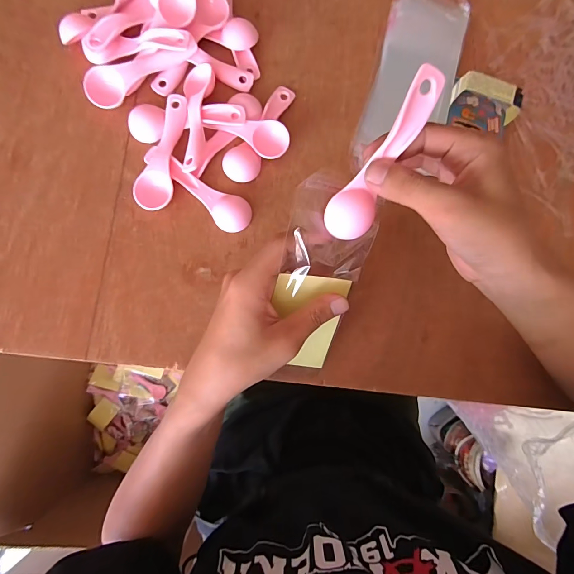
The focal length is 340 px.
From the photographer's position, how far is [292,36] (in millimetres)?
369

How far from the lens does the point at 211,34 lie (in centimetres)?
34.7

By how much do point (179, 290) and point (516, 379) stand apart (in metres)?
0.341

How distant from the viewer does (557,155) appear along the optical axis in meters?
0.357

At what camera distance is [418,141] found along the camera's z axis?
0.212 metres

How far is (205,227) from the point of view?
337 mm

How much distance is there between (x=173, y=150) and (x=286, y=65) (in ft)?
0.501

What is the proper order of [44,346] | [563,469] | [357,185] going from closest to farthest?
1. [357,185]
2. [44,346]
3. [563,469]

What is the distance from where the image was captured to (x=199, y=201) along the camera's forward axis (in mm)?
337

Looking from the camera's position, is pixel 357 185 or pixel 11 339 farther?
pixel 11 339

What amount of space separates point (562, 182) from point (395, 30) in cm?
24.5

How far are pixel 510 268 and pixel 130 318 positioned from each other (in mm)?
308

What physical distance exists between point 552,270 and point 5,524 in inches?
46.80

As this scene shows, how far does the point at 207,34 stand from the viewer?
347 millimetres

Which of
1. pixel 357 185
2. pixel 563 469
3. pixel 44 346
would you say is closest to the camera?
pixel 357 185

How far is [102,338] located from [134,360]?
35mm

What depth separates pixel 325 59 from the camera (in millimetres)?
366

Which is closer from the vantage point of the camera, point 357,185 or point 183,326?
point 357,185

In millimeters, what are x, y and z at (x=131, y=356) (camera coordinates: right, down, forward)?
(-139, 63, 317)

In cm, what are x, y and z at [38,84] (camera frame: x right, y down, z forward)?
(-23.8, -19.5, 35.2)

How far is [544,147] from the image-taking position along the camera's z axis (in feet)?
1.172

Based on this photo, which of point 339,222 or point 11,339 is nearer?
point 339,222

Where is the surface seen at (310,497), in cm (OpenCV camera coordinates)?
(2.7, 23.1, 36.6)
